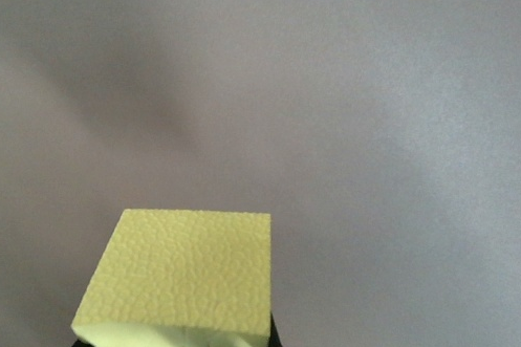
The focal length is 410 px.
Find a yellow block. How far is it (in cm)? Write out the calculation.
Pixel: (173, 311)
Endpoints: (73, 322), (269, 322)
Size in pixels = 269 - 73 = 196 px
True size ≈ 5.8 cm
Depth = focal length · true size / size in pixels = 410 · 5.8 / 196 = 12.1 cm
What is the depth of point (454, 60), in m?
0.251
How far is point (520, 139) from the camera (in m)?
0.268
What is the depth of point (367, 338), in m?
0.366
